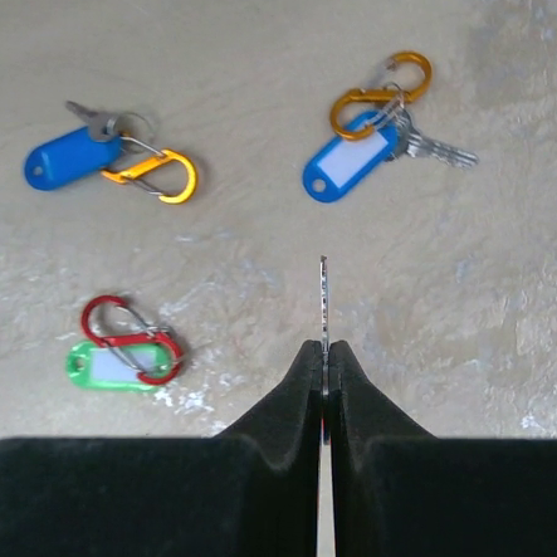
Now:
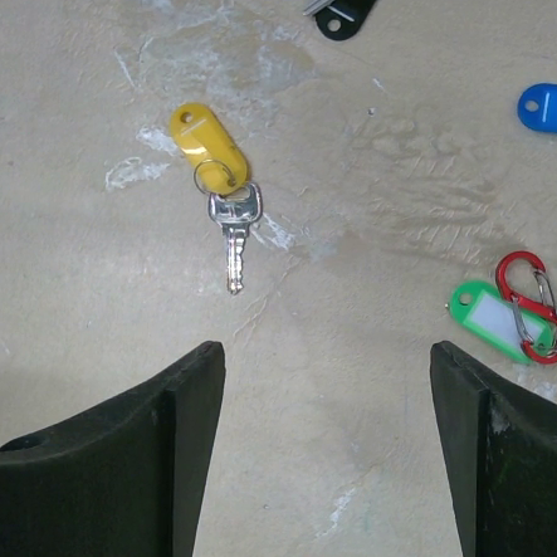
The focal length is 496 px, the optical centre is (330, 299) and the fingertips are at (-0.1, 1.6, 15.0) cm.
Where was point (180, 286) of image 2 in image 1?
out of view
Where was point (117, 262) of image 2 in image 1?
out of view
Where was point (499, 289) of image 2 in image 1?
[95, 342]
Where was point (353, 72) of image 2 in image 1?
out of view
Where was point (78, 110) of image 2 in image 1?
out of view
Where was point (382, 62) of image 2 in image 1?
out of view
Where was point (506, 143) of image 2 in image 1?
[38, 212]
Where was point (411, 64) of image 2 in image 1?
out of view
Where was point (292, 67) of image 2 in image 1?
out of view
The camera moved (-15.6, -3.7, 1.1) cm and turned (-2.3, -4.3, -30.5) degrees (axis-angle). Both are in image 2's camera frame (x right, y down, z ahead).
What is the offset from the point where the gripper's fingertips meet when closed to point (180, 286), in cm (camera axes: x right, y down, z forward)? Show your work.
In image 1: out of view, so can't triangulate
Estimated depth ≈ 23.9 cm
Right of the camera = (x − centre x) × depth ÷ focal length = (180 − 330) × 23.9 ÷ 496 = -7.2 cm
Down from the camera = (y − centre y) × depth ÷ focal length = (286 − 299) × 23.9 ÷ 496 = -0.6 cm
From the fingertips = (right, down, depth) − fingertips = (-7.2, -0.6, 23.9) − (-0.1, 1.6, 15.0) = (-7.1, -2.2, 8.9) cm
Between the fingers? no
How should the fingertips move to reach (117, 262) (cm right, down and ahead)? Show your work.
In image 1: out of view, so can't triangulate
Estimated depth ≈ 24.2 cm
Right of the camera = (x − centre x) × depth ÷ focal length = (117 − 330) × 24.2 ÷ 496 = -10.4 cm
Down from the camera = (y − centre y) × depth ÷ focal length = (262 − 299) × 24.2 ÷ 496 = -1.8 cm
From the fingertips = (right, down, depth) − fingertips = (-10.4, -1.8, 24.2) − (-0.1, 1.6, 15.0) = (-10.3, -3.4, 9.2) cm
Between the fingers? no
